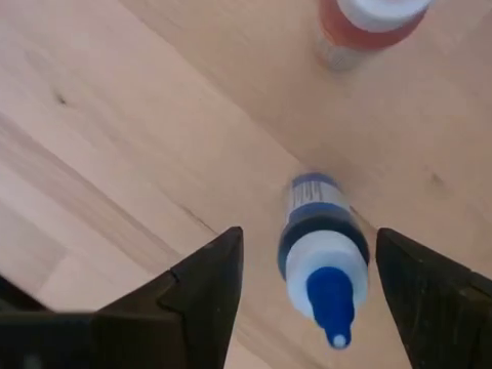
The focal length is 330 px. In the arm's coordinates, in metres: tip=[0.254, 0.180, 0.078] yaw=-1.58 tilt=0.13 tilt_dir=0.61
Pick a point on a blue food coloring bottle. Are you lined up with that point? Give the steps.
Blue food coloring bottle: pixel (321, 261)
Going straight down, the gripper lands at: (316, 241)
Offset right in the image: about 0.002 m
Offset up in the image: about -0.001 m
Image right, in the arm's axes = (cos(yaw), sin(yaw)) = (cos(-1.58), sin(-1.58)) = (-0.009, -1.000)
Image up, in the arm's axes = (-sin(yaw), cos(yaw)) = (1.000, -0.009)
Move = offset right * image right + offset up * image up = 0.002 * (-0.009, -1.000) + (-0.001) * (1.000, -0.009) = (-0.001, -0.002) m
Target = tip + move = (0.254, 0.180) + (-0.001, -0.002) = (0.253, 0.178) m
Length of the move = sqrt((-0.001)^2 + (-0.002)^2) = 0.002 m
Lined up (within 0.02 m)? 0.002 < 0.02, so yes
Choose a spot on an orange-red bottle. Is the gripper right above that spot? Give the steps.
Orange-red bottle: pixel (369, 27)
Going straight down, the gripper lands at: (316, 241)
Offset right in the image: about 0.013 m
Offset up in the image: about 0.065 m
Image right, in the arm's axes = (cos(yaw), sin(yaw)) = (cos(-1.58), sin(-1.58)) = (-0.009, -1.000)
Image up, in the arm's axes = (-sin(yaw), cos(yaw)) = (1.000, -0.009)
Move = offset right * image right + offset up * image up = 0.013 * (-0.009, -1.000) + 0.065 * (1.000, -0.009) = (0.065, -0.014) m
Target = tip + move = (0.254, 0.180) + (0.065, -0.014) = (0.319, 0.166) m
Length of the move = sqrt(0.065^2 + (-0.014)^2) = 0.066 m
Lined up (within 0.02 m)? 0.066 >= 0.02, so no
